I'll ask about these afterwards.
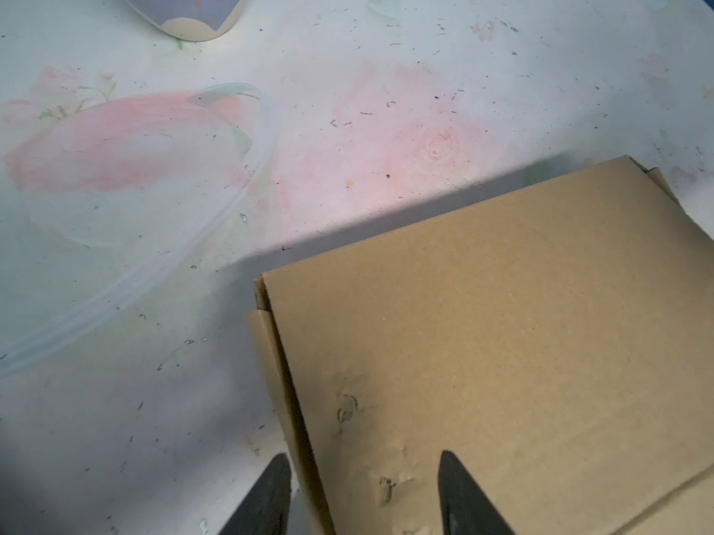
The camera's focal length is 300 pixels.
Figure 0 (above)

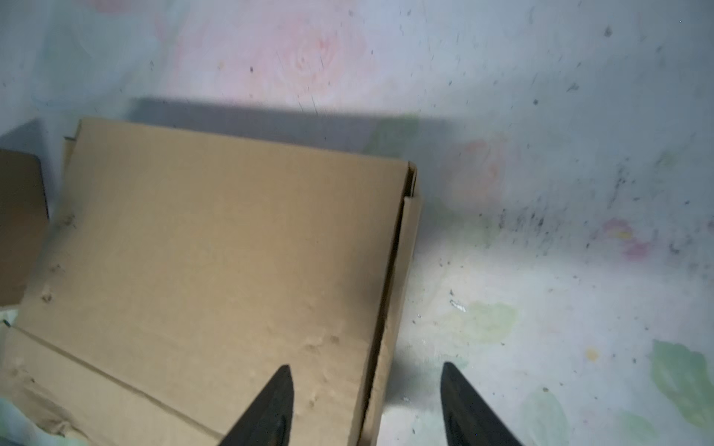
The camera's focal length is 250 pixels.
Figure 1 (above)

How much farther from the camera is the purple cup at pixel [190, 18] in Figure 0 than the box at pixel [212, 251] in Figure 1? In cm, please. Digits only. 7.3
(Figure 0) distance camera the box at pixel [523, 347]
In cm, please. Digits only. 15.5
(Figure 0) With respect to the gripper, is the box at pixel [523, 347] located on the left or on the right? right
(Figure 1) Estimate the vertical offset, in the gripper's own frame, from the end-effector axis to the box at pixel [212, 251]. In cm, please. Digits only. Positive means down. -0.8
